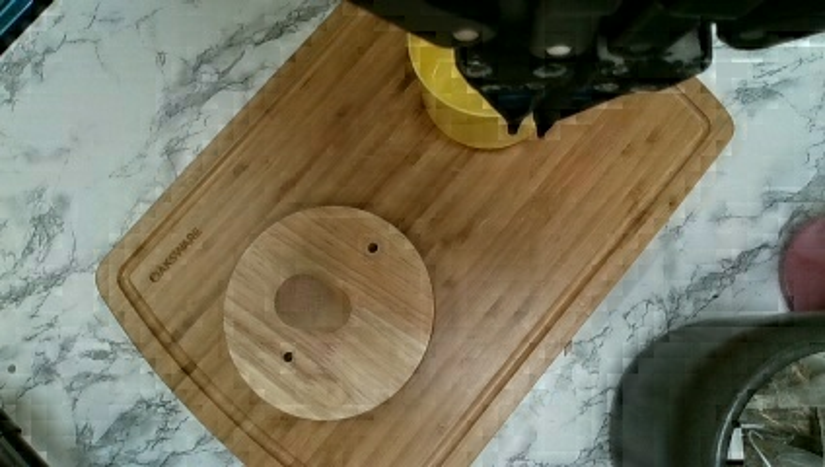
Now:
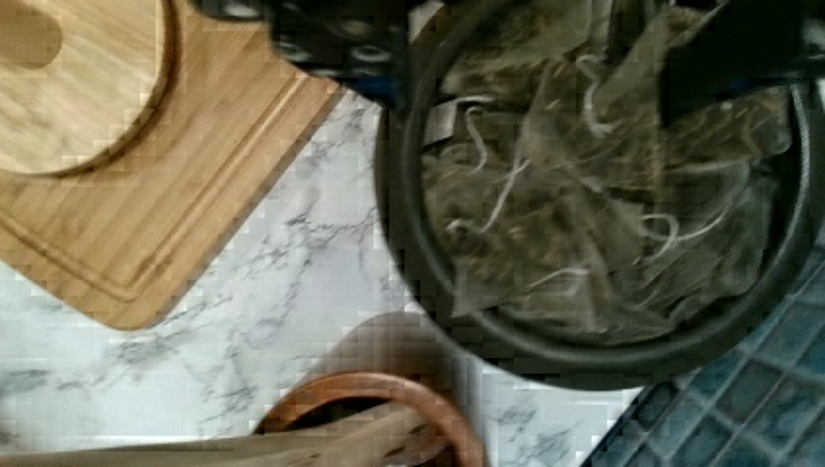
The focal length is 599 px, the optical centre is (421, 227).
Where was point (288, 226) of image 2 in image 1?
[511, 462]
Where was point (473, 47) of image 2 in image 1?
[754, 386]
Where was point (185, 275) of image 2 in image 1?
out of view
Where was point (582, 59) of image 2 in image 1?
out of view
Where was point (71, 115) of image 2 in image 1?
[355, 373]
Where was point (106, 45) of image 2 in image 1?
[386, 316]
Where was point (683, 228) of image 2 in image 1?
out of view
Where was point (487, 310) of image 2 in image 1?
out of view
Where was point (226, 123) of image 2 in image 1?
[469, 375]
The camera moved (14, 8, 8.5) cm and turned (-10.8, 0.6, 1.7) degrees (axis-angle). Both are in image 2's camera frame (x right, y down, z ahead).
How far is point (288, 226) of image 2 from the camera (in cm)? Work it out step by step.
In image 1: (511, 462)
Lens distortion: small
Without the rotation = (511, 462) rotated by (10.8, -0.6, -1.7) degrees = (505, 337)
Parallax in x = 505 - 288 = 217 px
Pixels from centre = 505 - 421 = 84 px
Depth = (focal length * move right - pixels from centre * move ahead) / parallax = (599 * 14 - 84 * 8.5) / 217 = (8386 - 714) / 217 = 7672 / 217 = 35.4 cm
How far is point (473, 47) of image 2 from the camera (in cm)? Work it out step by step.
In image 1: (754, 386)
Lens distortion: small
Without the rotation = (754, 386) rotated by (10.8, -0.6, -1.7) degrees = (739, 260)
Parallax in x = 739 - 473 = 266 px
Pixels from centre = 739 - 421 = 318 px
Depth = (focal length * move right - pixels from centre * move ahead) / parallax = (599 * 14 - 318 * 8.5) / 266 = (8386 - 2703) / 266 = 5683 / 266 = 21.4 cm
